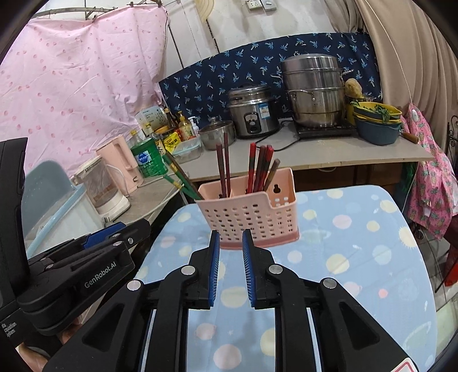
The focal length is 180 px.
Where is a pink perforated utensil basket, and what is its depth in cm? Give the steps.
Location: (249, 217)
Opposite edges: (206, 220), (296, 203)
Apparent size = sqrt((296 - 206)**2 + (220 - 203)**2) = 92 px
True size ~ 17.9 cm
Depth = focal length * true size / apparent size = 180 * 17.9 / 92 = 35.0 cm
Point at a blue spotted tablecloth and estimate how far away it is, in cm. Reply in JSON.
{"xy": [343, 257], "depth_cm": 27.5}
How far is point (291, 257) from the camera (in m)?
0.33
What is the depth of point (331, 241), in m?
0.32
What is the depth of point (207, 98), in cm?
106.2
